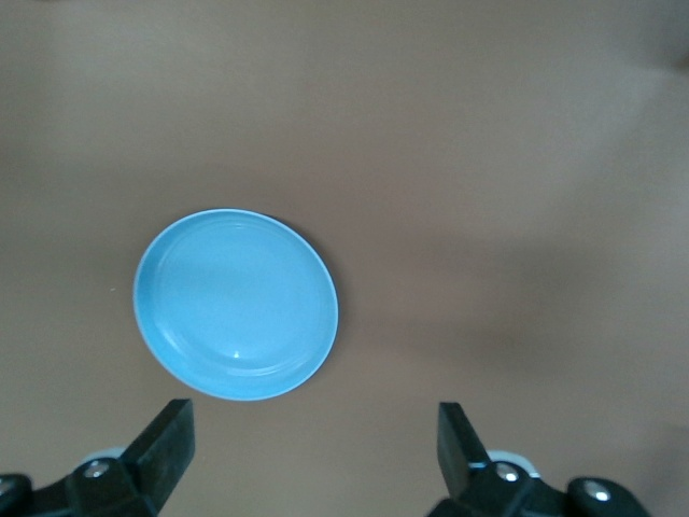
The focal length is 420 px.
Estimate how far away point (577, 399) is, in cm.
43.8
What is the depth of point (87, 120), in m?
0.380
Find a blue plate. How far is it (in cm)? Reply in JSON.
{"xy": [235, 298], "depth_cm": 41.7}
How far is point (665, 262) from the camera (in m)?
0.396
